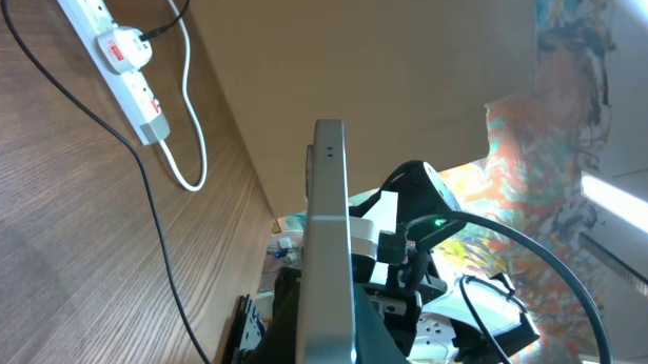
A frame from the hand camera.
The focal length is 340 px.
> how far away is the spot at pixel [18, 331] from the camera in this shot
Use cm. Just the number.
26.4
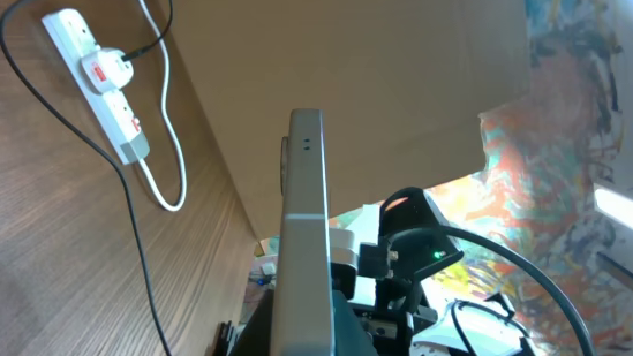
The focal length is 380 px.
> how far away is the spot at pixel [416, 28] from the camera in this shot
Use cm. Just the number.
85.8
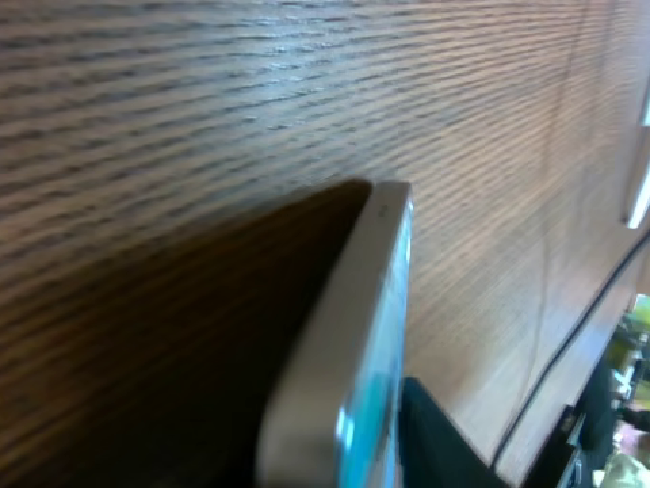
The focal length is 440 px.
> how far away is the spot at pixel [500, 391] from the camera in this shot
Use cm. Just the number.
22.8
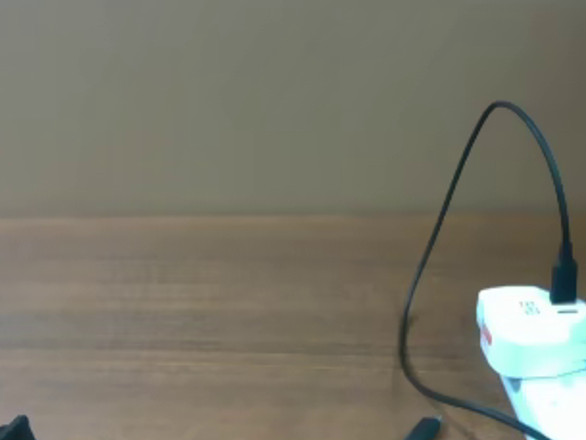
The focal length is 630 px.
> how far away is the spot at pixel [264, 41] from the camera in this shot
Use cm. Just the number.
57.5
